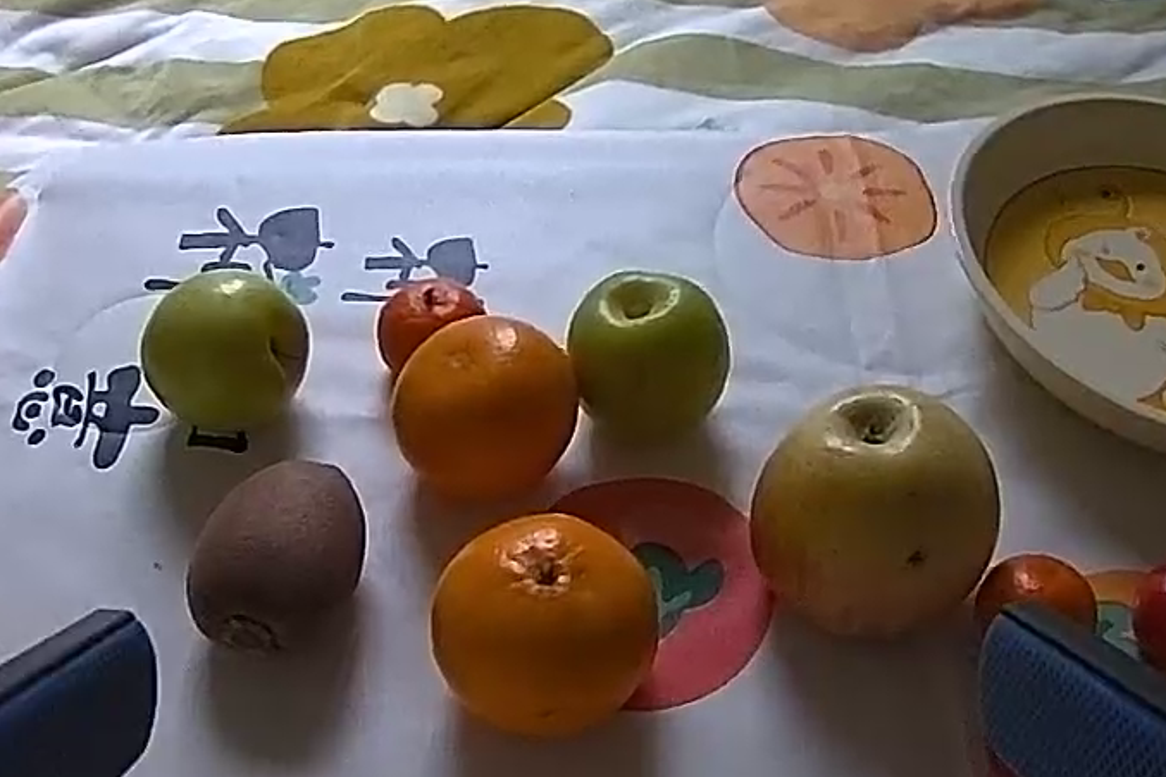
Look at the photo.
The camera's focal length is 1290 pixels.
**Question:** Tell me the move, in the camera's own directions (left/right, up/down, forward/back), that brings the fuzzy brown kiwi at pixel <276, 557> to where the big yellow-green apple at pixel <875, 514> is. Report lengths in mm. A rough figure will do.
**Answer:** right by 164 mm, up by 14 mm, back by 13 mm

**Question:** Is the big yellow-green apple less than 41 mm wide from edge to edge? Return a boolean.
**Answer:** false

